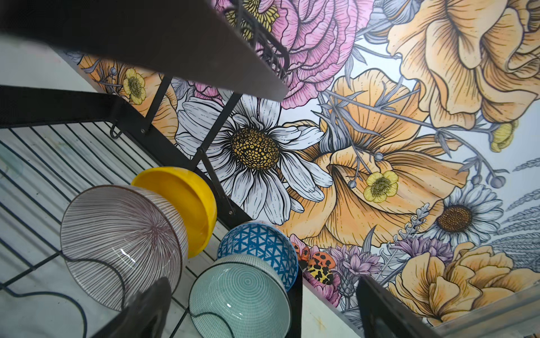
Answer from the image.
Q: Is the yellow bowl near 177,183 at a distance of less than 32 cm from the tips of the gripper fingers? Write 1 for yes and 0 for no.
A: 1
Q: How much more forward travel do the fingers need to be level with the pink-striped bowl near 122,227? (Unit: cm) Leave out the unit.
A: 9.6
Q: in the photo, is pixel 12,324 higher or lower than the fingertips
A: lower
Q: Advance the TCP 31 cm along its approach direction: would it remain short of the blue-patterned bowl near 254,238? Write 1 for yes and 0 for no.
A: 0
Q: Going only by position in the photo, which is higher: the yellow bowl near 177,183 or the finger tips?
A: the yellow bowl near 177,183
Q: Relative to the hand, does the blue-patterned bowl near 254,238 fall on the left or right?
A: left
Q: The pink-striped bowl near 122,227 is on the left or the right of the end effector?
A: left
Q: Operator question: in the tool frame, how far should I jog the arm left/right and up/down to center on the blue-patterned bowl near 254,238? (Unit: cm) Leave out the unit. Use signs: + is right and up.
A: [-1.2, -9.8]
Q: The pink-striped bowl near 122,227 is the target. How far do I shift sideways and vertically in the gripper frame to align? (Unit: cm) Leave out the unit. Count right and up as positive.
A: [-14.7, -4.3]
